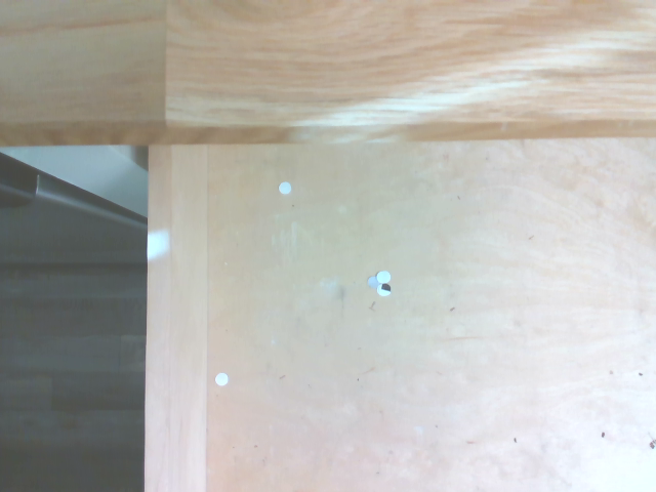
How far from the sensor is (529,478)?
38.5 cm

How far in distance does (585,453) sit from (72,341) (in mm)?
968

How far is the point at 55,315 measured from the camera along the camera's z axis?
1132 millimetres

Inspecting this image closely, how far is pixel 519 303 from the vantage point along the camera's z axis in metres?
0.390

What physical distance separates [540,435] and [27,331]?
100.5 centimetres

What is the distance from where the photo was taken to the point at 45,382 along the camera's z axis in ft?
3.668

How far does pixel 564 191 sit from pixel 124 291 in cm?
91.5

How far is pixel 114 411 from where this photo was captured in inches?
43.85

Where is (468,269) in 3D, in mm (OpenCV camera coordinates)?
(88, 18, 391)

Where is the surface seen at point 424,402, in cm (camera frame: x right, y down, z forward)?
(5.9, 10.1, 38.7)

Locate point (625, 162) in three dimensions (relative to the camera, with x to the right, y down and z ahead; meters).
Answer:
(0.186, -0.049, 0.393)

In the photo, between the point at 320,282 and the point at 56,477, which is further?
the point at 56,477

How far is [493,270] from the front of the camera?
391 millimetres

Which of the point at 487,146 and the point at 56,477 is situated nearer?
the point at 487,146

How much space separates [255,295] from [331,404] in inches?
3.25

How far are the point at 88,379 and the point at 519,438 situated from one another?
923 mm

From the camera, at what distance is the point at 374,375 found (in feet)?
1.274

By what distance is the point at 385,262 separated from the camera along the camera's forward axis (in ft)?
1.286

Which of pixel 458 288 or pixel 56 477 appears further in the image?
pixel 56 477

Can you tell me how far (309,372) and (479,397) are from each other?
0.106 metres

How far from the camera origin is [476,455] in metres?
0.385
